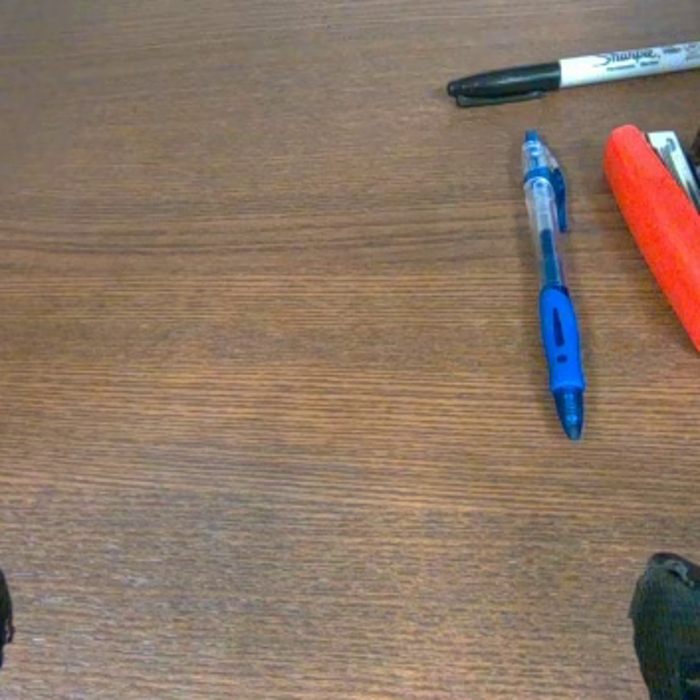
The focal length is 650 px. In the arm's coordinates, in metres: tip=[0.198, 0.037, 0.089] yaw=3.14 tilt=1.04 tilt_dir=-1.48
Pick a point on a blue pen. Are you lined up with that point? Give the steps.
Blue pen: pixel (546, 181)
Going straight down, the gripper lands at: (382, 676)
Gap right in the picture ≈ 0.075 m
Gap up in the picture ≈ 0.178 m
Picture right, in the arm's axes = (cos(yaw), sin(yaw)) = (cos(3.14), sin(3.14)) = (-1.000, 0.002)
Picture up, in the arm's axes = (-sin(yaw), cos(yaw)) = (-0.002, -1.000)
Move = gap right * picture right + gap up * picture up = 0.075 * (-1.000, 0.002) + 0.178 * (-0.002, -1.000) = (-0.075, -0.178) m
Goal = tip + move = (0.198, 0.037) + (-0.075, -0.178) = (0.123, -0.141) m
Length of the move = sqrt((-0.075)^2 + (-0.178)^2) = 0.193 m
Lined up (within 0.02 m)? 0.193 >= 0.02, so no
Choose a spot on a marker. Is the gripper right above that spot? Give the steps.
Marker: pixel (518, 82)
Going straight down, the gripper lands at: (382, 676)
Gap right in the picture ≈ 0.075 m
Gap up in the picture ≈ 0.245 m
Picture right, in the arm's axes = (cos(yaw), sin(yaw)) = (cos(3.14), sin(3.14)) = (-1.000, 0.002)
Picture up, in the arm's axes = (-sin(yaw), cos(yaw)) = (-0.002, -1.000)
Move = gap right * picture right + gap up * picture up = 0.075 * (-1.000, 0.002) + 0.245 * (-0.002, -1.000) = (-0.075, -0.245) m
Goal = tip + move = (0.198, 0.037) + (-0.075, -0.245) = (0.123, -0.208) m
Length of the move = sqrt((-0.075)^2 + (-0.245)^2) = 0.256 m
Lined up (within 0.02 m)? 0.256 >= 0.02, so no
